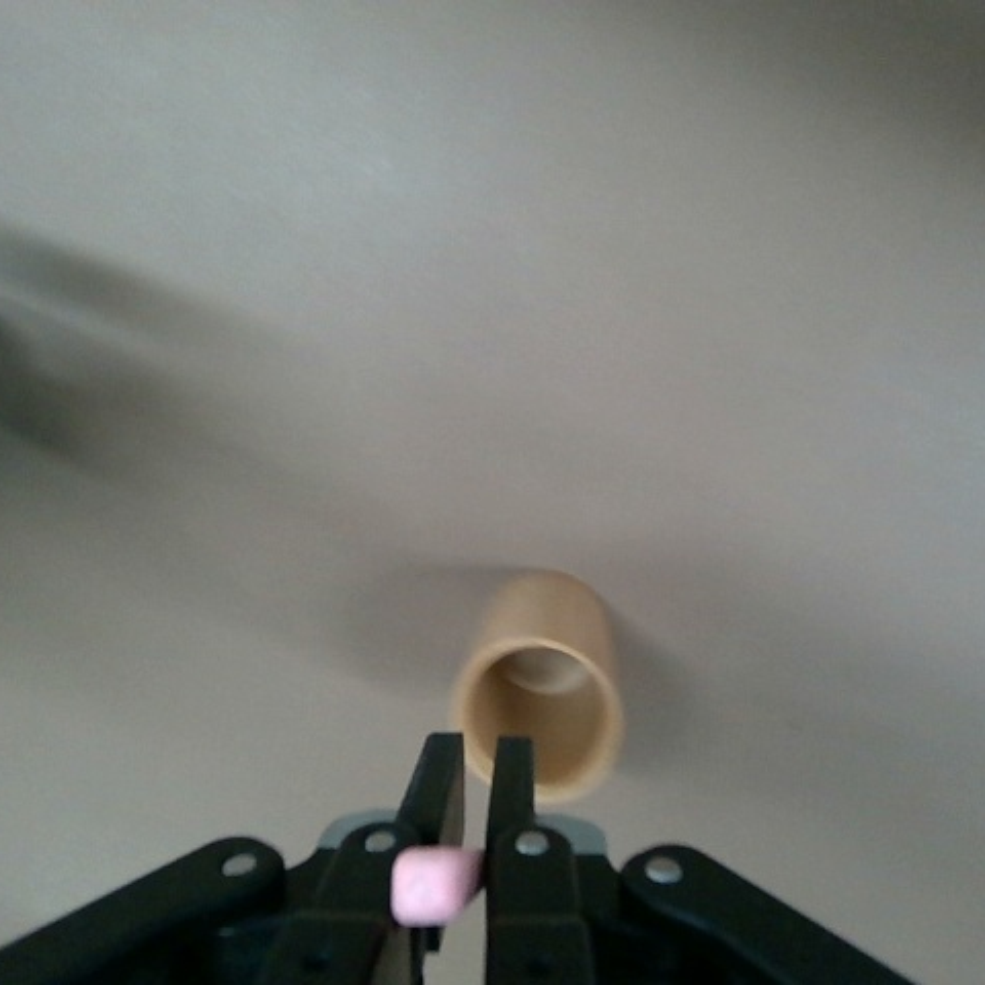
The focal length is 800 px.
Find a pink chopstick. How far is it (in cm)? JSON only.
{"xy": [434, 885], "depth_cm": 10.8}
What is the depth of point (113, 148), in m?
0.456
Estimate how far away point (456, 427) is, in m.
0.477
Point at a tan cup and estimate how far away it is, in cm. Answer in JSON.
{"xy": [538, 708], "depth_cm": 46.8}
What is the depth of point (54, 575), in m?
0.502
